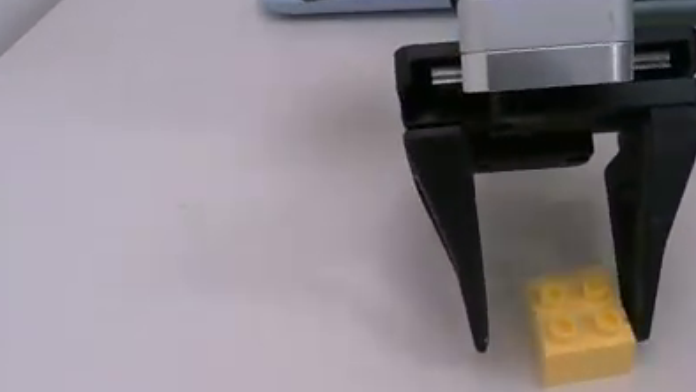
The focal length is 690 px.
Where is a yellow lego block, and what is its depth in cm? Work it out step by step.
Pixel: (583, 334)
Edges: (573, 274), (591, 378)
Apparent size = √((591 - 573)² + (378 - 274)²) = 106 px
Physical size ≈ 4.0 cm
Distance = focal length × physical size / apparent size = 690 × 4.0 / 106 = 26.0 cm
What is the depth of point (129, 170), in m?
0.367
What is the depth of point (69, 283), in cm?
31.2
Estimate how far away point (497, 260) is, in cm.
29.4
